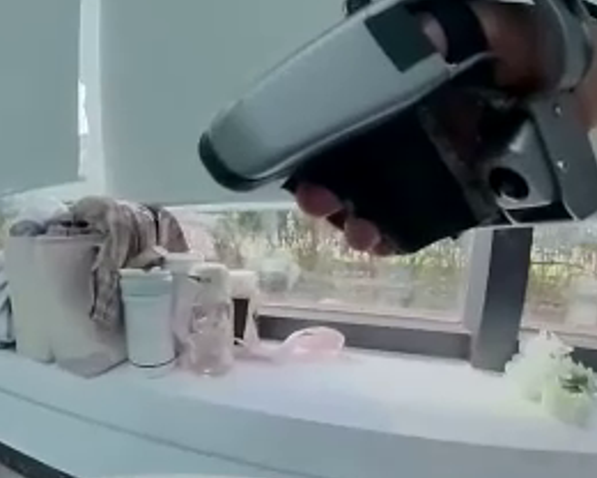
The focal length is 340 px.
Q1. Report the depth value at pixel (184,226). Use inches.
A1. 30.6

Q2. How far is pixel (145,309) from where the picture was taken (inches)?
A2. 20.1

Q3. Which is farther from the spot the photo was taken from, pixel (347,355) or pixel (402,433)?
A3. pixel (347,355)

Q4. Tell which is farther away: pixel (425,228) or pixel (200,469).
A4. pixel (200,469)

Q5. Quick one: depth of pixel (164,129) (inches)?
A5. 28.2

